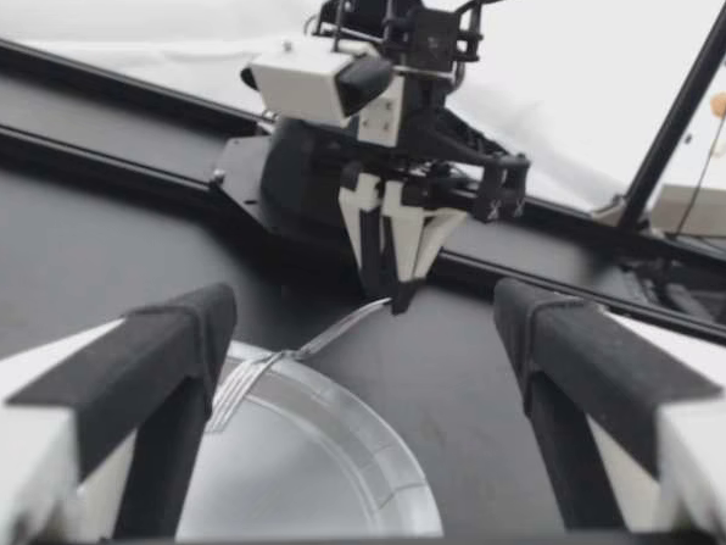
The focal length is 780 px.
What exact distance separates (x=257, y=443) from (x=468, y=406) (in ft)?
0.474

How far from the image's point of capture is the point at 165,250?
54.0 centimetres

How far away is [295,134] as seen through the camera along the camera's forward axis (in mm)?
560

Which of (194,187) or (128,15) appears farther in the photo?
(128,15)

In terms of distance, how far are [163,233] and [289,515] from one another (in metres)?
0.255

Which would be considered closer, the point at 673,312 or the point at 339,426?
the point at 339,426

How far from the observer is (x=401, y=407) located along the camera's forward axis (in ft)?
1.542

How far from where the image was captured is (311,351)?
0.484m

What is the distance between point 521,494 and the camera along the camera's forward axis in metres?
0.436

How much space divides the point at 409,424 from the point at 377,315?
0.352 feet

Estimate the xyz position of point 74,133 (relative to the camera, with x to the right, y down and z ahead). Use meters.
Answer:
(-0.234, -0.113, 0.637)

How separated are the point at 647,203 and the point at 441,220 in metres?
0.424

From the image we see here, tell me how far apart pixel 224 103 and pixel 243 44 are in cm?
10.9

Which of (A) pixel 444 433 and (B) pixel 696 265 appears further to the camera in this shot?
(B) pixel 696 265

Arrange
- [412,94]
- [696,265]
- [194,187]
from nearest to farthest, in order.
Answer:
[412,94] → [194,187] → [696,265]

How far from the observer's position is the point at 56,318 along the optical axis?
0.452 metres

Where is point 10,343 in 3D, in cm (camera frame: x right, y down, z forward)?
(-19.0, 3.8, 42.5)

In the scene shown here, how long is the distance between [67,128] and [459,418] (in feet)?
1.318

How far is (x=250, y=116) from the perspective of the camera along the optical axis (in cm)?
73.3

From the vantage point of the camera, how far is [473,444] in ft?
1.511

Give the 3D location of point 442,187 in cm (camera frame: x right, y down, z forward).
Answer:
(4.3, -4.6, 41.7)

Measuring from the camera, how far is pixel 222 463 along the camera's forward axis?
0.393 meters

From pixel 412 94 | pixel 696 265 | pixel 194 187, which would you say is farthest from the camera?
pixel 696 265
